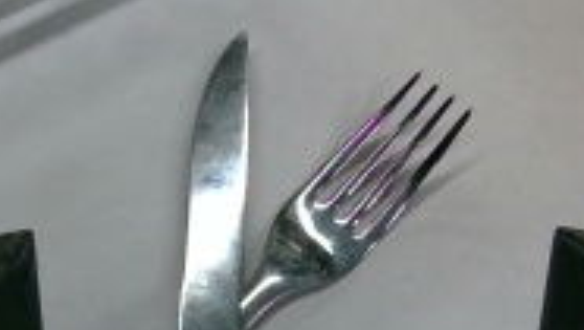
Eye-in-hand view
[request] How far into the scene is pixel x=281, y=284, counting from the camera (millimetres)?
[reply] 168 mm, roughly.
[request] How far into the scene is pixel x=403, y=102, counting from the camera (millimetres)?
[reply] 199 mm, roughly.
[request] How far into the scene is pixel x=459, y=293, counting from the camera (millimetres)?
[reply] 176 mm, roughly.
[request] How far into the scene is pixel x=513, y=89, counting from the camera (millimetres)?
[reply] 206 mm, roughly.
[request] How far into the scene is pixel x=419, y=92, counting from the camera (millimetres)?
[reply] 201 mm, roughly.
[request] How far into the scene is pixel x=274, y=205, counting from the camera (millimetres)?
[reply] 179 mm, roughly.
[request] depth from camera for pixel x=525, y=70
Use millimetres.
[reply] 209 mm, roughly.
